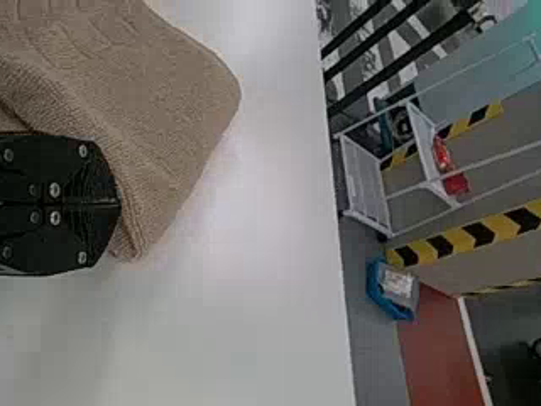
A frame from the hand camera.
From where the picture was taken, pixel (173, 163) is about 24 cm away.
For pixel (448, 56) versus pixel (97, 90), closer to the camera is pixel (97, 90).
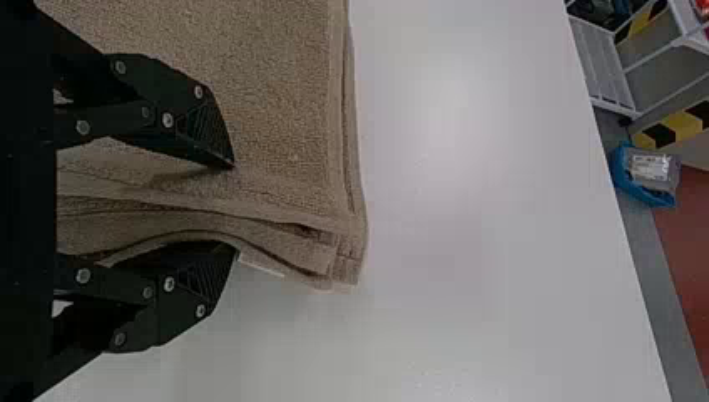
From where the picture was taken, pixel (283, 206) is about 19 cm away.
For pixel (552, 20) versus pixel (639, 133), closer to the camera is pixel (552, 20).
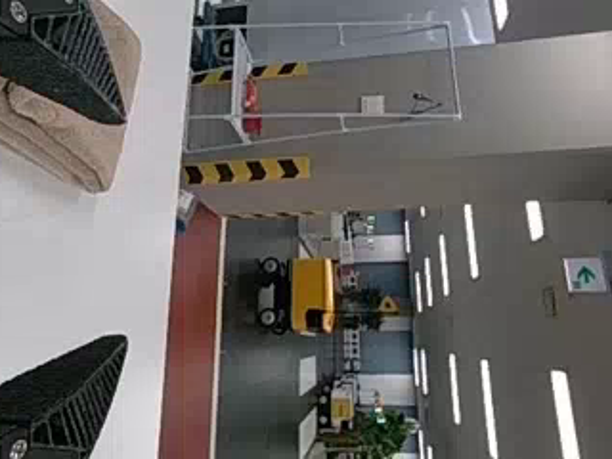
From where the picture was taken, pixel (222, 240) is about 333 cm away.
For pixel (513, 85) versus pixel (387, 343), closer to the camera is pixel (513, 85).
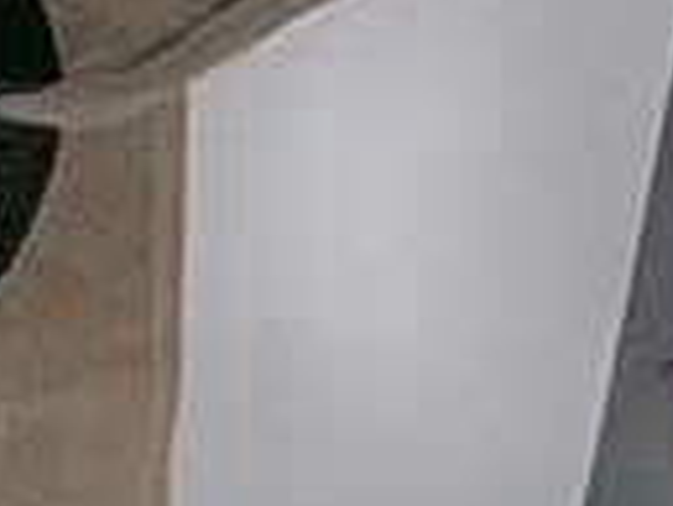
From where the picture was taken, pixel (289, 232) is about 37 cm away.
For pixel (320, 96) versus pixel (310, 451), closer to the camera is pixel (320, 96).
